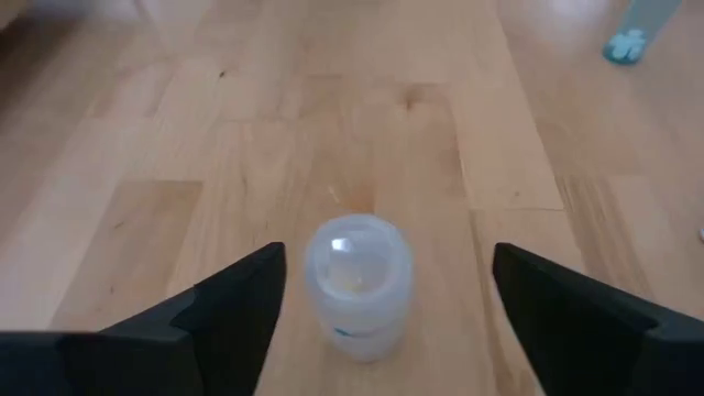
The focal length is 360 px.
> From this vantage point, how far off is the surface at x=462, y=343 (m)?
0.141 m.
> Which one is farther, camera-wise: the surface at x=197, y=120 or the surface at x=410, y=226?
The surface at x=197, y=120.
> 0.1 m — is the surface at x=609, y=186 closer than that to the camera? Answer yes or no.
No.
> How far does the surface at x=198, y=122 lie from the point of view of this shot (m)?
0.219 m.
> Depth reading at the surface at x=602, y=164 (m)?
0.187 m.
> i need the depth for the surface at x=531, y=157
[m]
0.192 m.
